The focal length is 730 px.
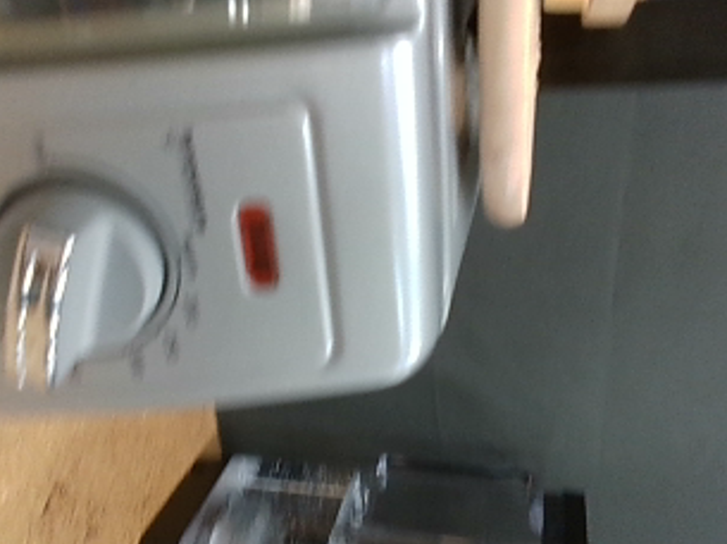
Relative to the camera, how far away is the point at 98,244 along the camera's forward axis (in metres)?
0.143

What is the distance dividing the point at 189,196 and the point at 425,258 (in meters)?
0.053

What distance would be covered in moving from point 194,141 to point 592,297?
15.43 inches

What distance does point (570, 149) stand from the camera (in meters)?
0.442

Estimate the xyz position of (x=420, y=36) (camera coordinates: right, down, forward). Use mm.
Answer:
(11, -47, 146)

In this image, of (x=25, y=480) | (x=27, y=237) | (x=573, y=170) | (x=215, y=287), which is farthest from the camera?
(x=573, y=170)

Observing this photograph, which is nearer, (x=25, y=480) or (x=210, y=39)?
(x=210, y=39)

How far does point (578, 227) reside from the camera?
467 millimetres

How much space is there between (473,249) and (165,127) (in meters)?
0.367

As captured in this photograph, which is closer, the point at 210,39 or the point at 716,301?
the point at 210,39

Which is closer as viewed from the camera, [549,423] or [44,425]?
[44,425]

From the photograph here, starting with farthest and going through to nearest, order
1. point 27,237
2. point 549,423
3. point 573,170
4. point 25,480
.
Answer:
point 549,423 > point 573,170 > point 25,480 > point 27,237

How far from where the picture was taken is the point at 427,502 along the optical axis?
23.06 inches

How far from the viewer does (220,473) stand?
586 mm

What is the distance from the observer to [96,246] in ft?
0.468

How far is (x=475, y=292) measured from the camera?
0.509 meters

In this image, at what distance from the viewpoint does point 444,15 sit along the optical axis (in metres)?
0.155

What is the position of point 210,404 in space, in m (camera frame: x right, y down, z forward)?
(-0.036, 0.031, 0.172)

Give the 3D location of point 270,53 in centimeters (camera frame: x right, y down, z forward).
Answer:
(-1.8, -4.2, 14.1)

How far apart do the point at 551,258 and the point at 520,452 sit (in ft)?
0.581

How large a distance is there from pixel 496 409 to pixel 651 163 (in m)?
0.220

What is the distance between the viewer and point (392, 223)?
15.6 centimetres
